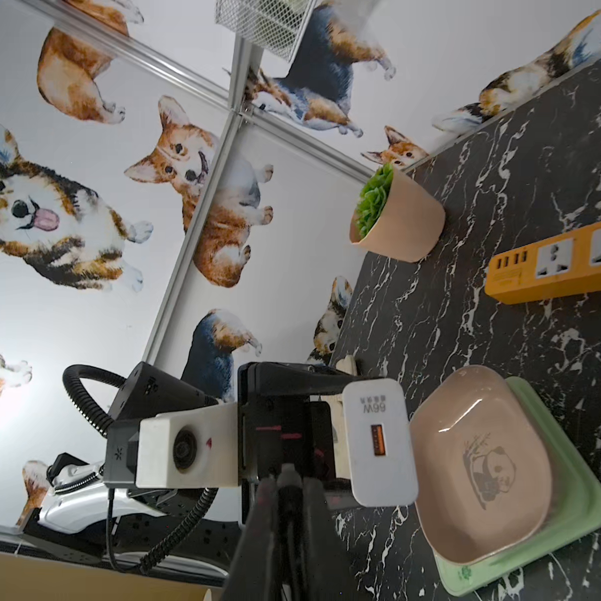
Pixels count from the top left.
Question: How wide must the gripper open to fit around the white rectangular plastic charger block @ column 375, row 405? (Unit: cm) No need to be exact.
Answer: around 3 cm

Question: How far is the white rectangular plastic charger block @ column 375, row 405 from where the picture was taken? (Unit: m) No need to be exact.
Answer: around 0.15 m

